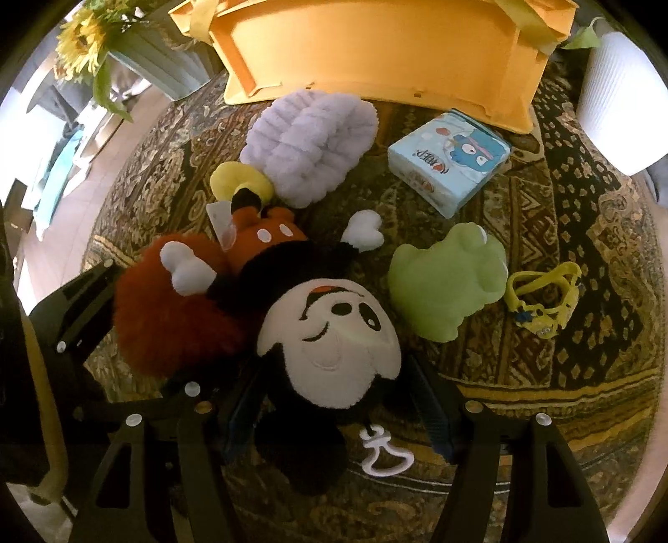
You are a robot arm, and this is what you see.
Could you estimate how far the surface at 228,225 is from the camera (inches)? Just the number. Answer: 4.6
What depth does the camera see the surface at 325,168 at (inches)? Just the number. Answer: 5.5
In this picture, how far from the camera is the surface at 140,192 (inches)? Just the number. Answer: 8.2
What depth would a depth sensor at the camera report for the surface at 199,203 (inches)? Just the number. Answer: 7.1
